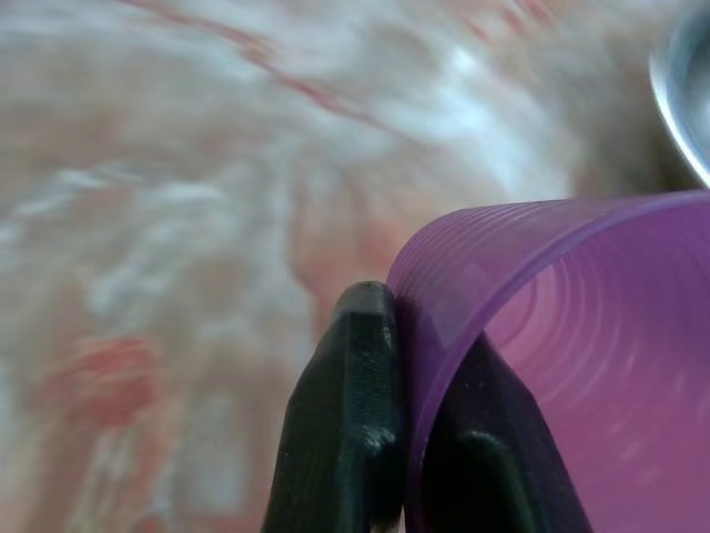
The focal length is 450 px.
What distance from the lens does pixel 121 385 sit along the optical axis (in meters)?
0.17

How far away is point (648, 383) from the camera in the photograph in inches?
4.42

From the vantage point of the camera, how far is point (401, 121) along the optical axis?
22.7 centimetres

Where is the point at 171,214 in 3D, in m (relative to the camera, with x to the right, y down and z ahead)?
(-0.087, -0.023, 0.210)

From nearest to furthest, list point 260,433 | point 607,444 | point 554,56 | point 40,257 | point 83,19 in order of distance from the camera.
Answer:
point 607,444
point 260,433
point 40,257
point 554,56
point 83,19

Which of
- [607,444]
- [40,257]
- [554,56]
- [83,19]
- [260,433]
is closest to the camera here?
[607,444]

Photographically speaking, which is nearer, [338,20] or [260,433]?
[260,433]

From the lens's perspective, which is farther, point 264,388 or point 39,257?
point 39,257

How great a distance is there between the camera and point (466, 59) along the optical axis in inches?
9.68

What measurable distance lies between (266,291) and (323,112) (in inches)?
4.07

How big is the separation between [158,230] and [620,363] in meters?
0.19

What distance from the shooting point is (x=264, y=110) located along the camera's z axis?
23.8 centimetres

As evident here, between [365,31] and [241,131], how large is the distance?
0.10 meters

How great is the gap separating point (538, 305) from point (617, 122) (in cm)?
13.2

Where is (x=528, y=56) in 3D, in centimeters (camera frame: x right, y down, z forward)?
(9.3, -11.3, 24.4)

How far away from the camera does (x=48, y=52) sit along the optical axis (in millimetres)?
278

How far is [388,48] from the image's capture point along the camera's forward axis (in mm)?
255

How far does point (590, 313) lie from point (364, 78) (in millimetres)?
176

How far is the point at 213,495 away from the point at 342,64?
21.8cm

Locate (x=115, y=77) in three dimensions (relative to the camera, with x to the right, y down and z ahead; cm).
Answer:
(-14.2, -10.9, 26.2)

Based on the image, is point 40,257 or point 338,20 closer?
point 40,257

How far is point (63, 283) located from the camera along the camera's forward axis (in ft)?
0.65

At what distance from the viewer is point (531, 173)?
207mm
